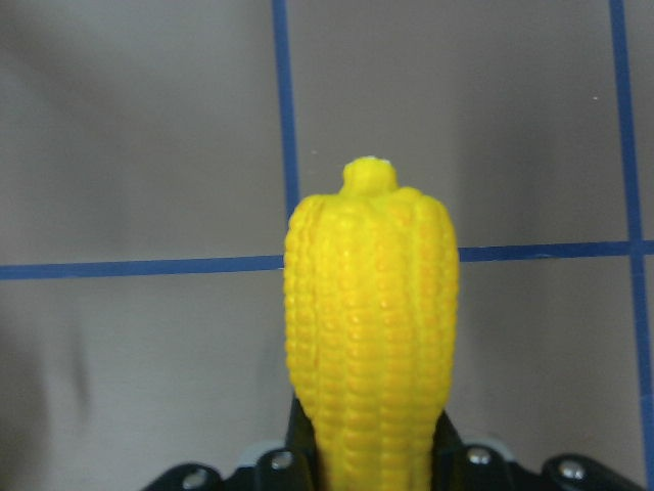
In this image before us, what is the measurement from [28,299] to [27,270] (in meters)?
0.019

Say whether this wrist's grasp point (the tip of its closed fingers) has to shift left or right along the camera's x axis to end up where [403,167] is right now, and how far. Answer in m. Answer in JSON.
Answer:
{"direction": "right", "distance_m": 0.038}

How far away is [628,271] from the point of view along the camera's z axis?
12.56 inches

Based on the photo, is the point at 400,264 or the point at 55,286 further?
the point at 55,286

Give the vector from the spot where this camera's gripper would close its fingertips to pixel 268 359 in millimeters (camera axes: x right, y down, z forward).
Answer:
(-53, 18, 160)

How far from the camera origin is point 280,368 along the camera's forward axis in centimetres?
32.0

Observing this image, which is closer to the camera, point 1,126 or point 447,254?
point 447,254

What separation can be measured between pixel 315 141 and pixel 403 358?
229 millimetres

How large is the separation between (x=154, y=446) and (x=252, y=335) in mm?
101

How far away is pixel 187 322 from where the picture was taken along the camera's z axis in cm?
32.1

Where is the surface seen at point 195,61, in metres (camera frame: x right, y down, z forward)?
(-0.090, -0.126, 0.322)

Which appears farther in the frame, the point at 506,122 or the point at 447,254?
the point at 506,122

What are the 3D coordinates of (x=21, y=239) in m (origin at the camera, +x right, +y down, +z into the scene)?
(-0.208, -0.005, 0.322)

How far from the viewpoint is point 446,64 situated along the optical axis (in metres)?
0.321

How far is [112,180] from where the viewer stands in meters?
0.322

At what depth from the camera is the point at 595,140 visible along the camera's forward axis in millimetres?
320

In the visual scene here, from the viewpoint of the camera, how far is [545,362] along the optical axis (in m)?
0.319

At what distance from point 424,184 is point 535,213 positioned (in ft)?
0.255

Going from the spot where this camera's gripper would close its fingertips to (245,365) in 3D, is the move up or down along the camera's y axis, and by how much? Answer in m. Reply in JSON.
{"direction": "down", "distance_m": 0.022}

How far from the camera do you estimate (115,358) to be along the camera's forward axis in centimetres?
32.1

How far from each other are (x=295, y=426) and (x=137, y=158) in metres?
0.250

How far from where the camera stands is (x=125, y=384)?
32.1 centimetres

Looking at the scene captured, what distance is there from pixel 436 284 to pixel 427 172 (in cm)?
21.2

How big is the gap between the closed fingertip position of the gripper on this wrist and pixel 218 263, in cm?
18.8

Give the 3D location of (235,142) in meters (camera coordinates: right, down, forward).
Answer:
(-0.063, -0.071, 0.322)
